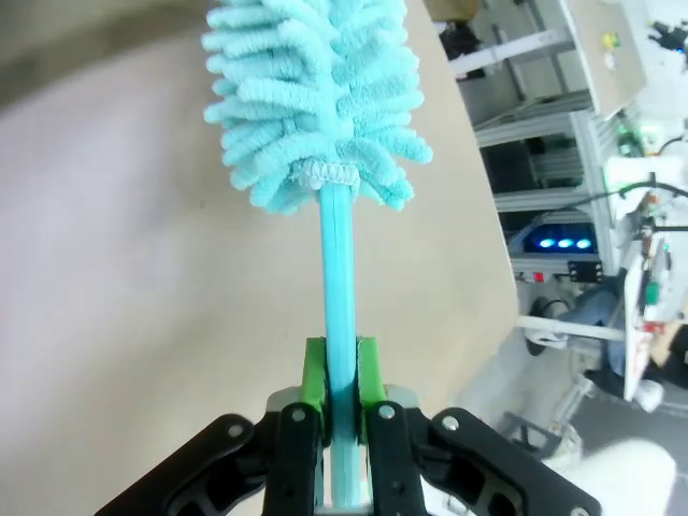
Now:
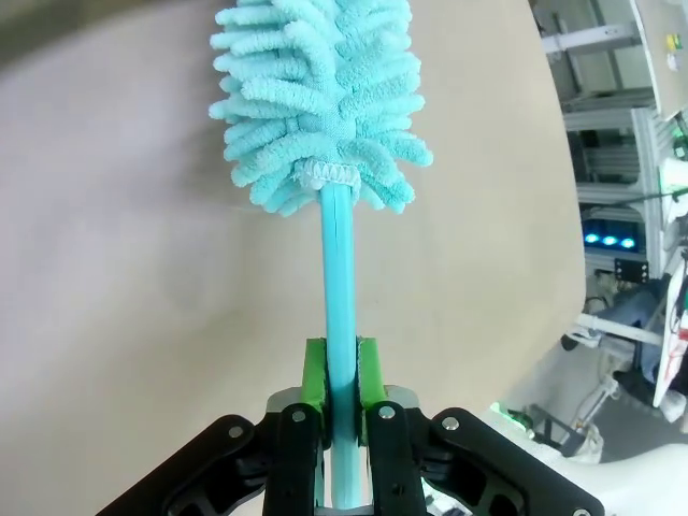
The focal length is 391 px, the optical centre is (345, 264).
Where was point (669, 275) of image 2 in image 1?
[625, 271]
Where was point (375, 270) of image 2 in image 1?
[277, 307]
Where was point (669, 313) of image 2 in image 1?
[629, 308]
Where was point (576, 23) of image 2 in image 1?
[516, 32]
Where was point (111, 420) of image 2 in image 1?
[55, 456]
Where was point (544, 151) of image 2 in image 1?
[452, 172]
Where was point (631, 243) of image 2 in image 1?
[586, 244]
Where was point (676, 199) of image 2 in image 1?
[623, 196]
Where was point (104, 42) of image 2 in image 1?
[19, 123]
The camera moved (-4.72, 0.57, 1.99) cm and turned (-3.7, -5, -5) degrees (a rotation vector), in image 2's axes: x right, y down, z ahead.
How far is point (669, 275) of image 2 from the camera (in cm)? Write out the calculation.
Same point in image 1: (625, 271)
Lens distortion: too large to triangulate
Depth by eye ≈ 106.3 cm
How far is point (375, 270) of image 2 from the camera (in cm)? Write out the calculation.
Same point in image 1: (277, 307)
Lens distortion: small
With the camera's turn undone = (277, 307) rotated by (3.7, 5, 5) degrees = (310, 277)
Parallax in x = 310 − 375 = -65 px
Pixels from centre = 310 − 345 = -35 px
Depth = (focal length × move right − pixels from centre × move ahead) / parallax = (391 × (-4.72) − (-35) × 1.99) / (-65) = (-1845.52 − (-69.65)) / (-65) = -1775.87 / (-65) = 27.3 cm
